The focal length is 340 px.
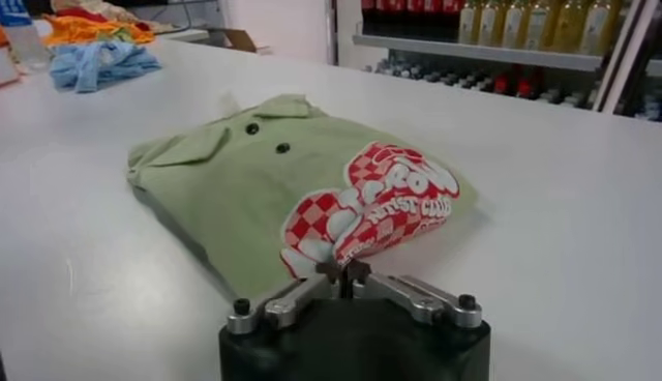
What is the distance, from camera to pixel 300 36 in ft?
8.124

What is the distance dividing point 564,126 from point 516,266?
0.887 ft

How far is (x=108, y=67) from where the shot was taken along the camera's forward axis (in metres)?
0.692

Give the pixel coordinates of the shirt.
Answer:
(259, 176)

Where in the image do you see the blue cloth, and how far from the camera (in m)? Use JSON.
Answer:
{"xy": [99, 61], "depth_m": 0.678}

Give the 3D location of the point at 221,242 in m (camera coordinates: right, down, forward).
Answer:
(-0.082, 0.035, 0.247)

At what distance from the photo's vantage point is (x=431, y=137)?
0.407m

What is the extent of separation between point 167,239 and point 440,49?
1.194 metres

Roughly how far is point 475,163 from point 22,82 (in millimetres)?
941

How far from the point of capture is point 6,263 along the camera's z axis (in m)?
0.265

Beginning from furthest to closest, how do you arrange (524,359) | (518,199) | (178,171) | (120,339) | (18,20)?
1. (18,20)
2. (178,171)
3. (518,199)
4. (120,339)
5. (524,359)

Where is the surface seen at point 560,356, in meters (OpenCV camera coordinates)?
(0.115, 0.083, 0.174)

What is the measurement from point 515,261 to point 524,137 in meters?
0.218

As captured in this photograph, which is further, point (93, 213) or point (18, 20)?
point (18, 20)

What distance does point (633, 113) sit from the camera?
97.2cm

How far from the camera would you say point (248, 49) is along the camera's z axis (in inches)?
110.97

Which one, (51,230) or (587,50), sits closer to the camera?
(51,230)

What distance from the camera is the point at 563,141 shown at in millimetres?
378

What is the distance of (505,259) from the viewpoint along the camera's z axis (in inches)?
9.12
